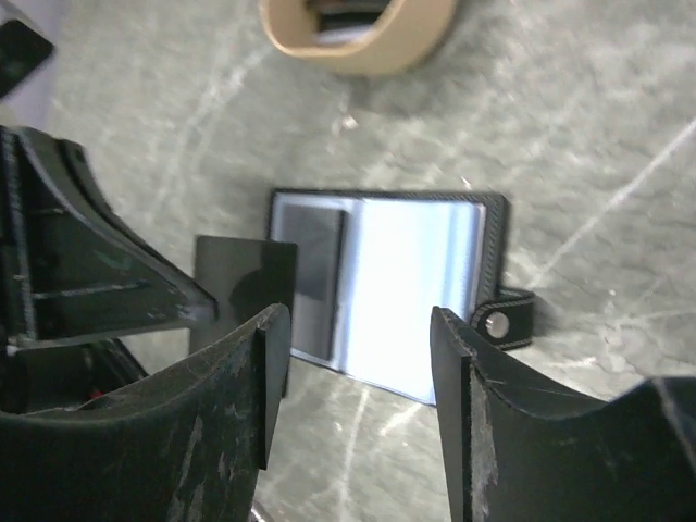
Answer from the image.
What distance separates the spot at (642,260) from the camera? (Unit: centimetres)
17.2
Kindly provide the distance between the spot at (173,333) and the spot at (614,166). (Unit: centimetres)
34.9
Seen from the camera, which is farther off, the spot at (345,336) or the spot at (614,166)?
spot at (345,336)
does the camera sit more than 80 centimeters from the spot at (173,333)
Nope.
